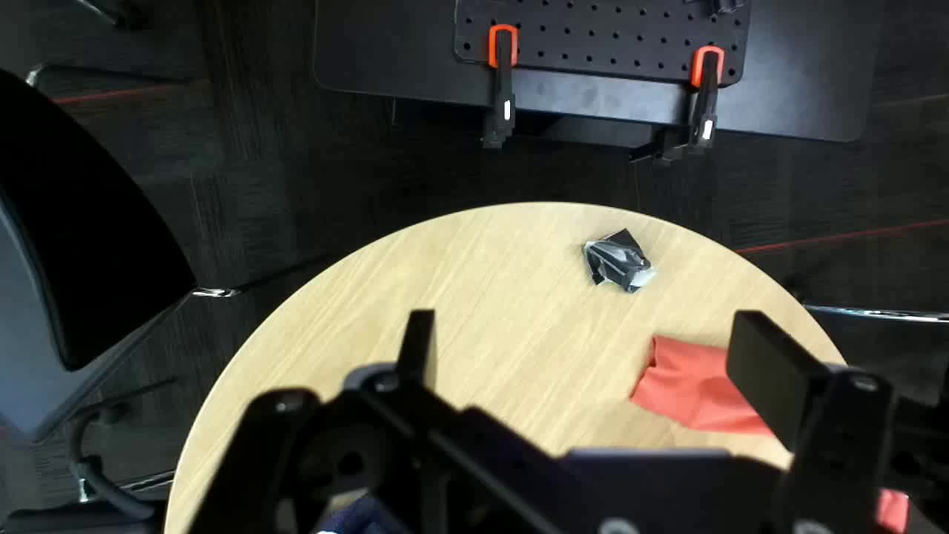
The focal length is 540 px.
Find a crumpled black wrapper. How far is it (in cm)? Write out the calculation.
Pixel: (619, 261)
Edges: (608, 236), (629, 292)
Size in the image = √((629 - 608)² + (292 - 236)²) = 60 px
True size ≈ 6.8 cm
Distance from the camera = focal length × true size / size in the image = 540 × 6.8 / 60 = 61.2 cm
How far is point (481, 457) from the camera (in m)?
0.09
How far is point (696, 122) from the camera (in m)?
0.55
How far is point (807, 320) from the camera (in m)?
0.67
